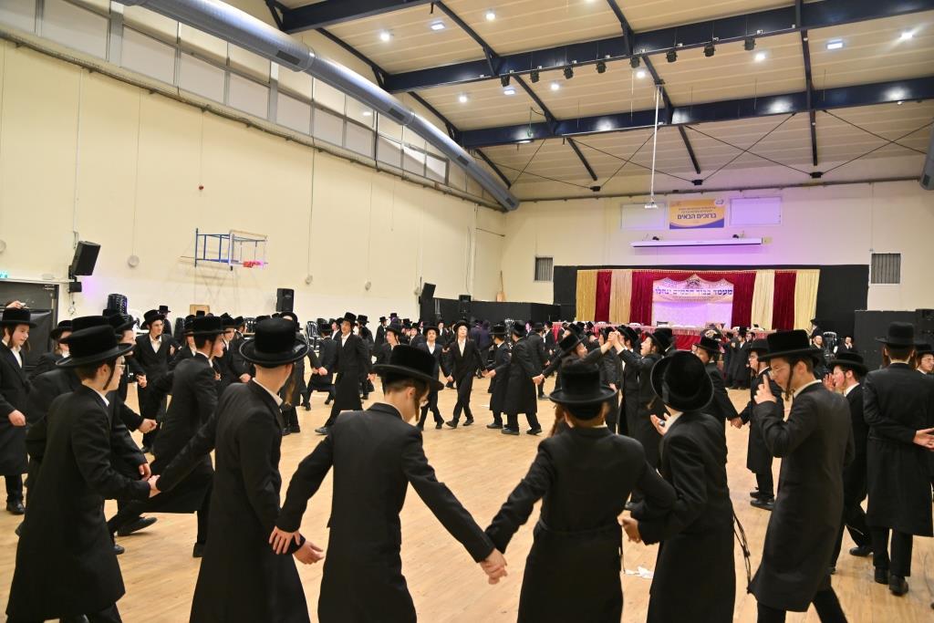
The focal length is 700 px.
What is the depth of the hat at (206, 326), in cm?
495.0
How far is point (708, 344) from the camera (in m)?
7.24
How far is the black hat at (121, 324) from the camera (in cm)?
520.0
